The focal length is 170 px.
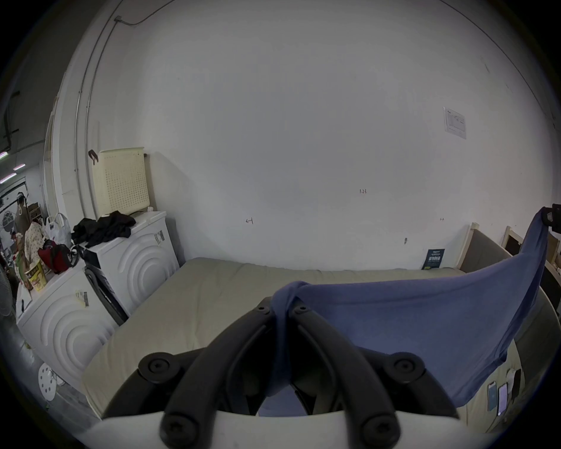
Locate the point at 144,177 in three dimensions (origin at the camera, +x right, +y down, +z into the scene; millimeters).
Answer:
(-1023, -357, 964)

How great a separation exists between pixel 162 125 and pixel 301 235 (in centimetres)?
126.8

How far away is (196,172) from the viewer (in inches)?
38.61

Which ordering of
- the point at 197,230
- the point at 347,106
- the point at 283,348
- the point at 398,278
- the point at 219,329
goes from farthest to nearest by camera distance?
1. the point at 197,230
2. the point at 398,278
3. the point at 347,106
4. the point at 219,329
5. the point at 283,348

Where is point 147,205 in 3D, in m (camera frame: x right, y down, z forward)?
(-1.010, -0.142, 1.015)

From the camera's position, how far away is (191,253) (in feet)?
4.06

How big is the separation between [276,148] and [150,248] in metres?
0.98

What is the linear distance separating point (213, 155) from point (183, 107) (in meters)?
0.45

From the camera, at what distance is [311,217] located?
3.101 feet

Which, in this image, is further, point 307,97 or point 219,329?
point 307,97

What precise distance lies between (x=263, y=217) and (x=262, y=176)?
0.24 meters

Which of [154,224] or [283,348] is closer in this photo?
[283,348]

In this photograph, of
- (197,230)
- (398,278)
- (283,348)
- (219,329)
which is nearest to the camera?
(283,348)

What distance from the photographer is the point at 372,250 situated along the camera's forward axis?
0.94 meters

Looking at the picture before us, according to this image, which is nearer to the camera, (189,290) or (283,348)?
(283,348)

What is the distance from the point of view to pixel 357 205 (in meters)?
0.87

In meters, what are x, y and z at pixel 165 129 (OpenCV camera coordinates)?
(-0.829, -0.684, 0.904)

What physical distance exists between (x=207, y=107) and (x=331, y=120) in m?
0.74

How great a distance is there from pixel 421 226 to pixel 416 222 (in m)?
0.06

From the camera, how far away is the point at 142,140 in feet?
3.15

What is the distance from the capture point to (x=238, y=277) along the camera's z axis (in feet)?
3.02

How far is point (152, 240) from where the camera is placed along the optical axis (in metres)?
0.89

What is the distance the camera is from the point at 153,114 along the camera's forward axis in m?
0.87
